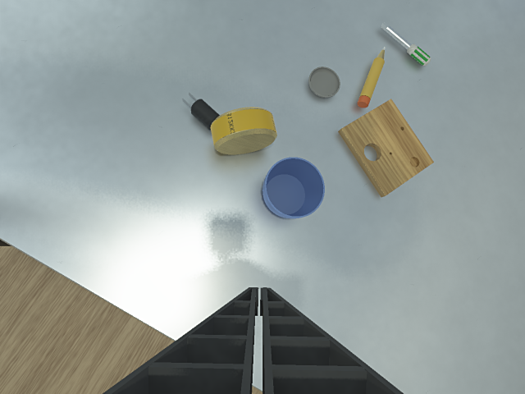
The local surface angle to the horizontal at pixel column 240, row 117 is 11 degrees.
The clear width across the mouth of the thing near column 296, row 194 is 3.0 in.
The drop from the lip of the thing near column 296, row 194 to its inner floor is 2.1 in.
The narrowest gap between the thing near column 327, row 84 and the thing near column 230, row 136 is 4.0 in.
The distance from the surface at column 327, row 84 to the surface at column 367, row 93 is 2.5 in.
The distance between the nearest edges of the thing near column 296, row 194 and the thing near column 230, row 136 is 1.2 in.
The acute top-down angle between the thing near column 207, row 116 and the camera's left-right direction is 41 degrees.
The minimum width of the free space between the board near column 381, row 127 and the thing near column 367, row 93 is 0.3 in.
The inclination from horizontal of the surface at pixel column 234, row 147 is 90 degrees.
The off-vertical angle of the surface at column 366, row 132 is 90 degrees.
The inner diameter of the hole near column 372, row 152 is 1.1 in.
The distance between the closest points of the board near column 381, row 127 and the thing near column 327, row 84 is 2.0 in.
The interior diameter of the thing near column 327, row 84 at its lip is 1.9 in.
